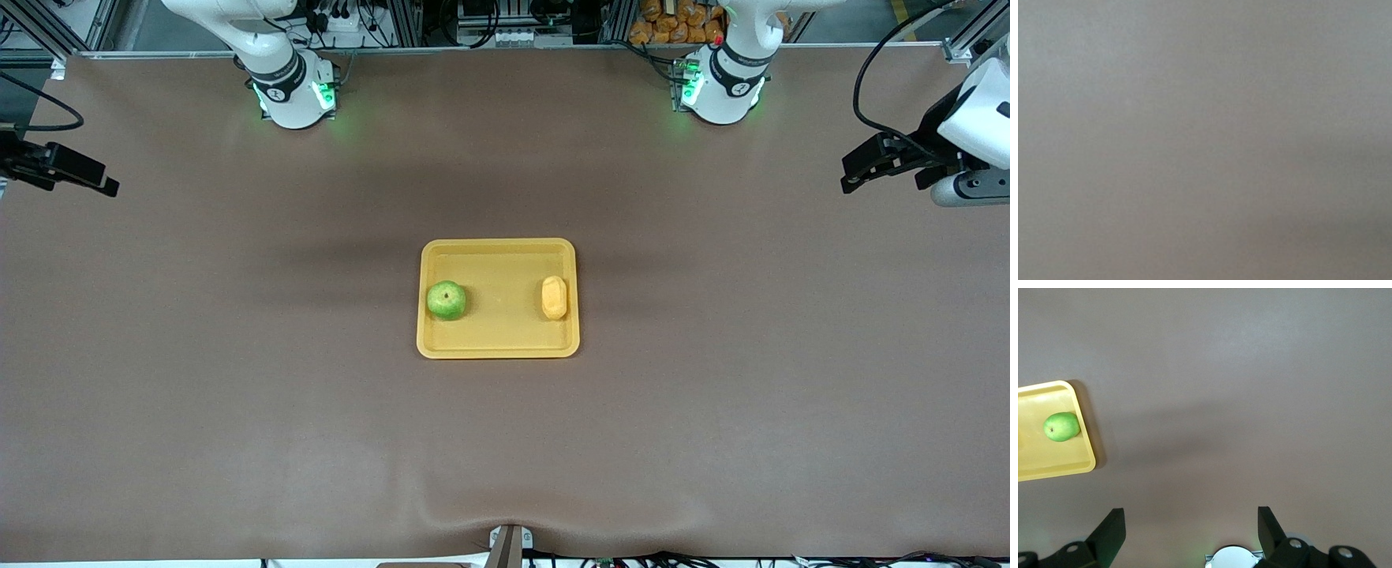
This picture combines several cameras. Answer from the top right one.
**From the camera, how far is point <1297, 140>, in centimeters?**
approximately 61 centimeters

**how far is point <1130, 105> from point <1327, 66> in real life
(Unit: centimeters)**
approximately 24 centimeters

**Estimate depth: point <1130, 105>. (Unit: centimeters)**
approximately 61 centimeters

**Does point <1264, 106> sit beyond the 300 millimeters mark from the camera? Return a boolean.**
true

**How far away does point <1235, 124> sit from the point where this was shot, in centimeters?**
approximately 61 centimeters

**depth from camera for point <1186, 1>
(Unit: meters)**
approximately 0.59 meters

